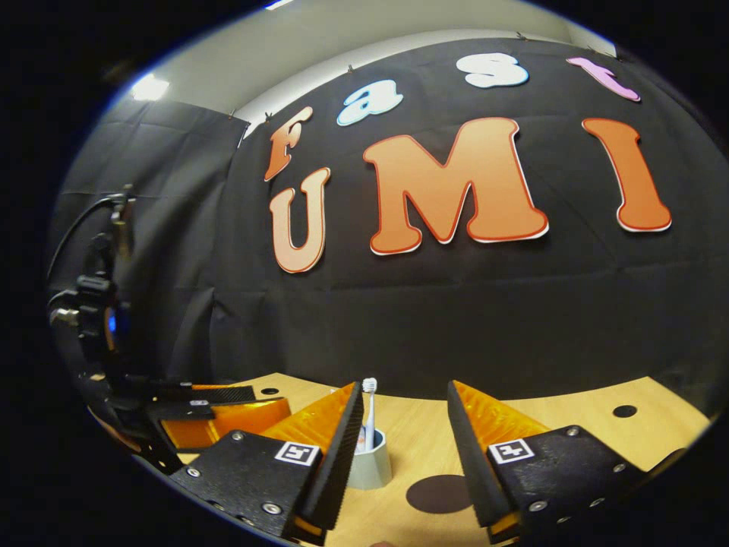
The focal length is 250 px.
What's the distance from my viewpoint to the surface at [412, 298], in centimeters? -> 49.6 cm.
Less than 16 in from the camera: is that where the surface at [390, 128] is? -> No.
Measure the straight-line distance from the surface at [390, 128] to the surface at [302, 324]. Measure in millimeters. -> 665 mm.
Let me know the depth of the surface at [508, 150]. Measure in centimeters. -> 35.1 cm.
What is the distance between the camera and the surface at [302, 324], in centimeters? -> 69.8 cm.
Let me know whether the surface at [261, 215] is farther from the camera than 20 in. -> Yes.
